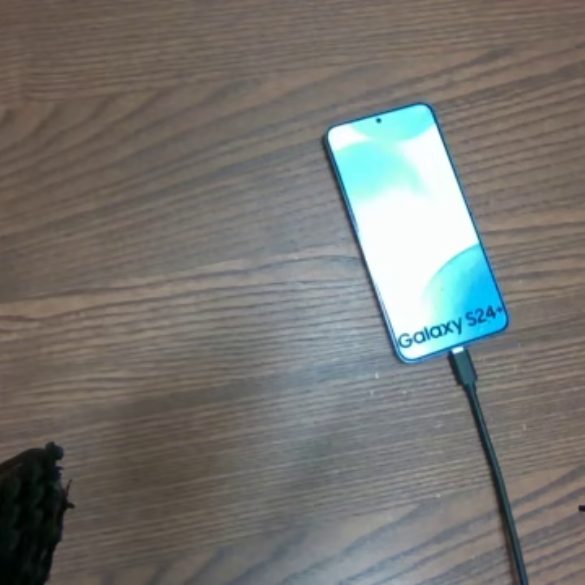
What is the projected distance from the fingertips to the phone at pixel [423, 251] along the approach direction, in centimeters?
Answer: about 23.8 centimeters
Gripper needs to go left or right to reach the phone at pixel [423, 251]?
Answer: right
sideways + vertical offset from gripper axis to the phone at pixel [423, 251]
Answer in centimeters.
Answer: 6.8 centimeters to the right and 4.9 centimeters down
